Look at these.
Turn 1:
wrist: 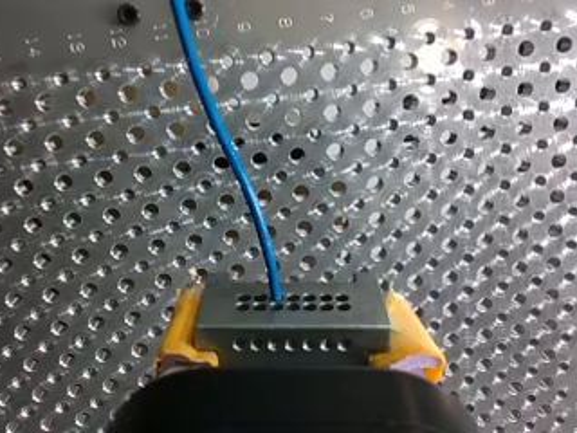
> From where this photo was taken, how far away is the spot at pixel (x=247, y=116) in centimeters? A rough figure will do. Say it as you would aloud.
Twenty-eight centimetres.
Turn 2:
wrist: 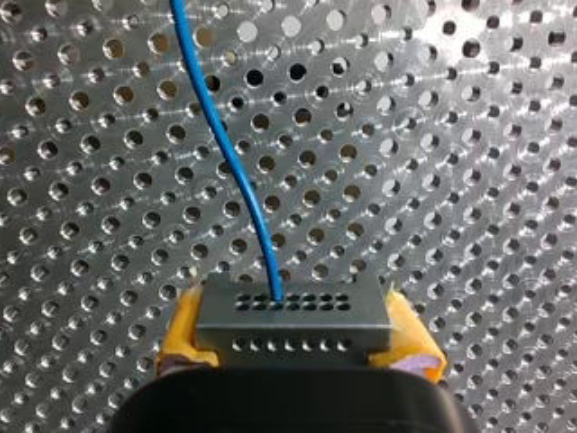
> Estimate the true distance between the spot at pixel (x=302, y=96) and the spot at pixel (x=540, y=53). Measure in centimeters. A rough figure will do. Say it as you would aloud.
Eleven centimetres.
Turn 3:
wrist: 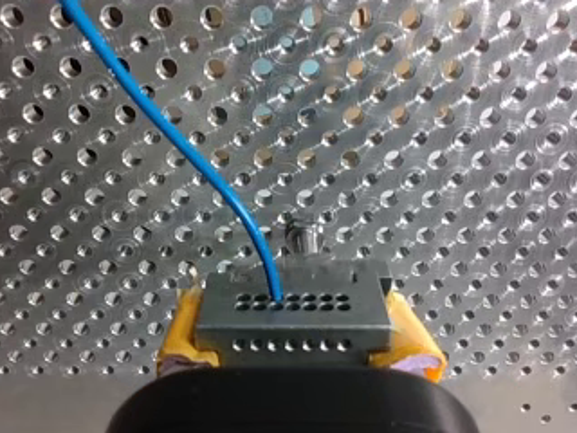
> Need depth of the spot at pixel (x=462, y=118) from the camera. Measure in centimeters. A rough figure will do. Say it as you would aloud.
Twenty-four centimetres.
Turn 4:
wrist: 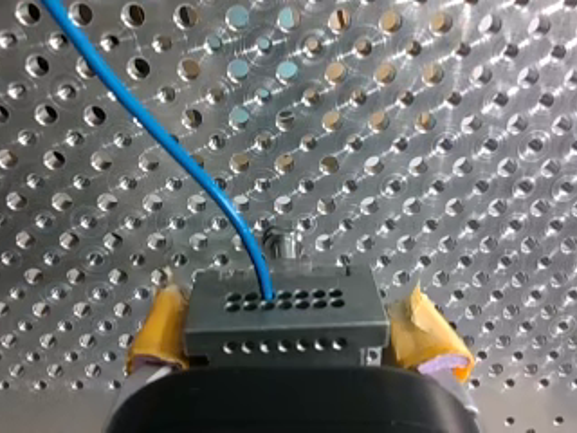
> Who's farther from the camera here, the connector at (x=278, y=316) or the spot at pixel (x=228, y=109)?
The spot at pixel (x=228, y=109).
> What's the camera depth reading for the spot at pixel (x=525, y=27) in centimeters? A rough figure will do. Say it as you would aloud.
Twenty-two centimetres.
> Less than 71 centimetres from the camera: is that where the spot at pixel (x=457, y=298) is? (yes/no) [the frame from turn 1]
Yes.
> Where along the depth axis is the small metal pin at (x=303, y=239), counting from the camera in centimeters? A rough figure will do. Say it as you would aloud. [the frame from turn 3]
Twenty-six centimetres.
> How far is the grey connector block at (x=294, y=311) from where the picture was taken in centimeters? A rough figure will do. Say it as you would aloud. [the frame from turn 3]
Twelve centimetres.
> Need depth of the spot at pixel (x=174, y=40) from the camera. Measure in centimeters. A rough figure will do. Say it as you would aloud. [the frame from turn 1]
Twenty-six centimetres.
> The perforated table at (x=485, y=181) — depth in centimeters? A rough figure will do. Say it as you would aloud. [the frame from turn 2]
Twenty-seven centimetres.
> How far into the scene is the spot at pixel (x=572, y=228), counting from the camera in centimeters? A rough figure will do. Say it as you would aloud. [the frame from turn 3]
Twenty-seven centimetres.
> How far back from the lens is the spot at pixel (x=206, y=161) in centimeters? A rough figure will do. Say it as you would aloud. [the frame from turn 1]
Twenty-eight centimetres.
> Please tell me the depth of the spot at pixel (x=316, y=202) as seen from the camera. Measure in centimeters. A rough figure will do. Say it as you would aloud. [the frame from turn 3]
Twenty-six centimetres.
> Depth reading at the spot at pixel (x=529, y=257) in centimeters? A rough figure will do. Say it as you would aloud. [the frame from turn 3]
Twenty-eight centimetres.
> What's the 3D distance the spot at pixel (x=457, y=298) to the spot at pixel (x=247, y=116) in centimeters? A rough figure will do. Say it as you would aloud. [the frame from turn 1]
Sixteen centimetres.
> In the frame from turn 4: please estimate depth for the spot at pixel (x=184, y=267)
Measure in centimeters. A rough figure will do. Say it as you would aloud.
Twenty-seven centimetres.
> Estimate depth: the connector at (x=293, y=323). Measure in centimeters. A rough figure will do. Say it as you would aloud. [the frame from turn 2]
Eleven centimetres.
